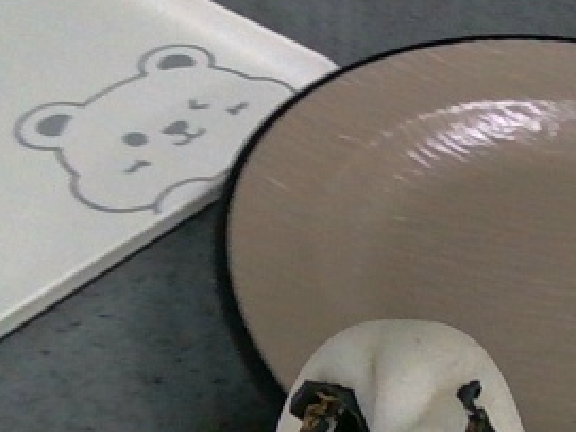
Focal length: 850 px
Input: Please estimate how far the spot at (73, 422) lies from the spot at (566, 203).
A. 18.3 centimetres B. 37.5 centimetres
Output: A.
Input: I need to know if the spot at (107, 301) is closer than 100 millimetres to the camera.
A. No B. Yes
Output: A.
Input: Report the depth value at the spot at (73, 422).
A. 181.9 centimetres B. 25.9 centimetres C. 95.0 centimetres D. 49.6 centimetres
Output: B.
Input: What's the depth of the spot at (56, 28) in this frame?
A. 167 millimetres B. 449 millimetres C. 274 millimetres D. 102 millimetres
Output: B.
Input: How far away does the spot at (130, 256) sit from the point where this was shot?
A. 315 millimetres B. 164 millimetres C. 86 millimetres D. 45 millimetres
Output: A.
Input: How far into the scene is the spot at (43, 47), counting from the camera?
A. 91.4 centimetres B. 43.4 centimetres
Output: B.
